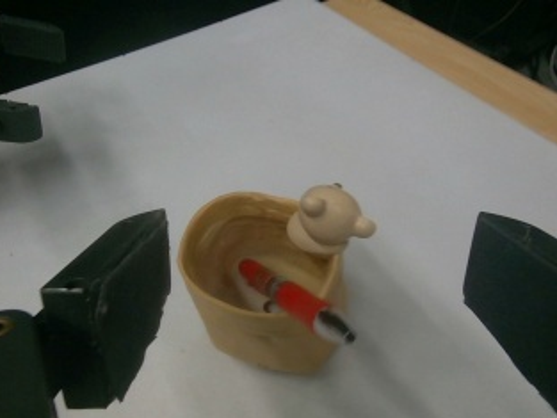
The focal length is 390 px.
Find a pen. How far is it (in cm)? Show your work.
Location: (303, 306)
Edge pixels: (289, 312), (306, 289)
Size in pixels = √((306 - 289)² + (312 - 289)²) = 29 px
Actual size ≈ 1.1 cm
Depth = focal length · actual size / size in pixels = 390 · 1.1 / 29 = 14.8 cm
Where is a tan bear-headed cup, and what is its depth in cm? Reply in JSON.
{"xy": [235, 230], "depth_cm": 21.8}
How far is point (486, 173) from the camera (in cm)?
30.8
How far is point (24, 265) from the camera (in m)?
0.270
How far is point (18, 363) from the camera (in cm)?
5.2
